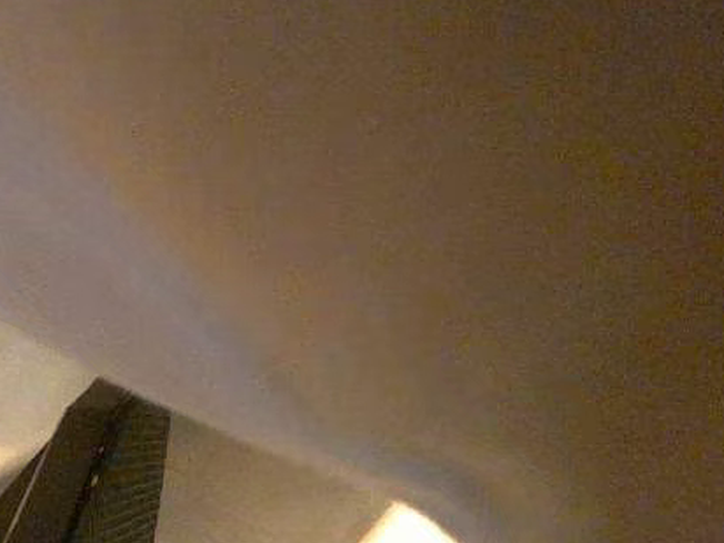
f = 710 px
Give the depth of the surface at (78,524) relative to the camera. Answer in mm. Roughly 73 mm.
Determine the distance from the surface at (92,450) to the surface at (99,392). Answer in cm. Best guess: 0.9 cm.
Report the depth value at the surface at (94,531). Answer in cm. Around 7.6 cm.
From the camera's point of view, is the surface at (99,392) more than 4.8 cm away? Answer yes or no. Yes
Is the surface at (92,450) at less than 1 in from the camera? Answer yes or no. No
